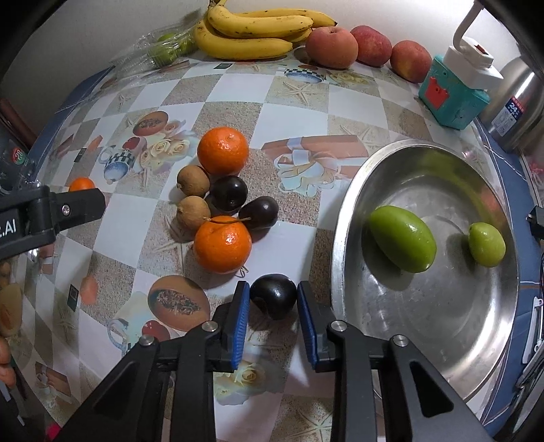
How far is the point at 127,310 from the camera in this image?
5.24 inches

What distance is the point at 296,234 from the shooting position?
14.9cm

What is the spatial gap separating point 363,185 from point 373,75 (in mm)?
239

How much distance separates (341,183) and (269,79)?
162 millimetres

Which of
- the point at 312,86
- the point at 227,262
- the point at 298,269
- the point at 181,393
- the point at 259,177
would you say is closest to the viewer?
the point at 181,393

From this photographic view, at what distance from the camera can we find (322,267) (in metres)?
0.141

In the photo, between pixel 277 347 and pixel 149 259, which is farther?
pixel 149 259

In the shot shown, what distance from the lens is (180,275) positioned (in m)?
0.142

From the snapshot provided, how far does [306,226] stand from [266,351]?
93 millimetres

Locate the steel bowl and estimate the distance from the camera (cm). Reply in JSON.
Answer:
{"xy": [343, 217], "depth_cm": 11.7}

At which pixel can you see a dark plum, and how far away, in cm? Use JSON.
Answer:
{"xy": [273, 299], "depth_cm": 11.5}

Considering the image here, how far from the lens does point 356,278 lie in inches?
5.17

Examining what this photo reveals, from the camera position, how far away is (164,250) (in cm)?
14.8

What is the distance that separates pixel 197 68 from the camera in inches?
8.76

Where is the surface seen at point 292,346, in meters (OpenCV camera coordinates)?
(0.014, 0.076, 0.126)

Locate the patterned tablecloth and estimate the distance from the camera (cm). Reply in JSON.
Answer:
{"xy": [299, 119], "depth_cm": 17.9}

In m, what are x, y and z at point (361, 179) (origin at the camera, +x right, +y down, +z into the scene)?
(0.059, -0.036, 0.124)

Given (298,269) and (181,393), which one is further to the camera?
(298,269)

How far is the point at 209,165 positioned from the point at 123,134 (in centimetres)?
16.9

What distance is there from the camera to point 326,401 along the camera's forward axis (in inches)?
4.37

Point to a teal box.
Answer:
(452, 97)
